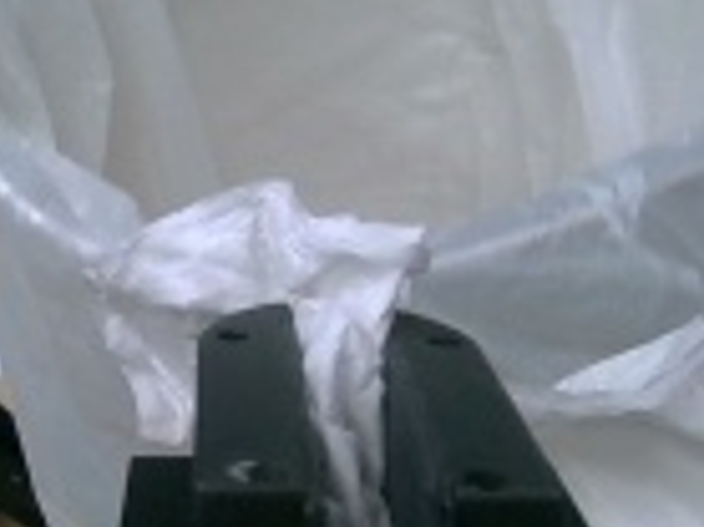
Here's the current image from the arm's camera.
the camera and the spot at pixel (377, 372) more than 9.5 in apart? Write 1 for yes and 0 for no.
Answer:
0
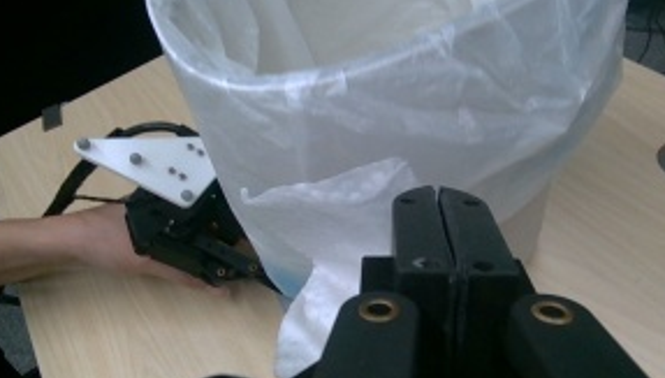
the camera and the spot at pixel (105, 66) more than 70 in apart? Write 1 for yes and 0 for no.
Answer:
0
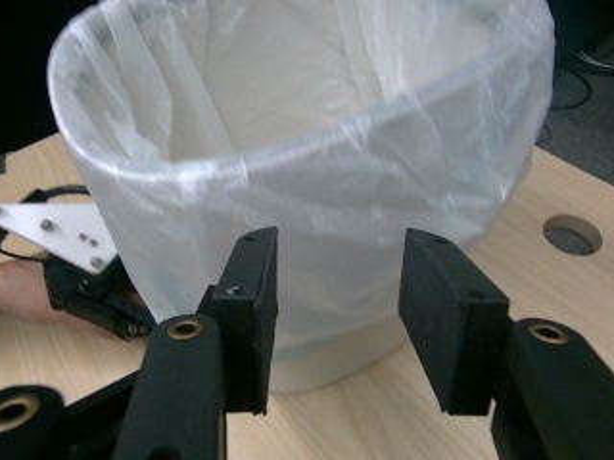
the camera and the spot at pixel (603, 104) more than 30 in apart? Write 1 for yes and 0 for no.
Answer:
1
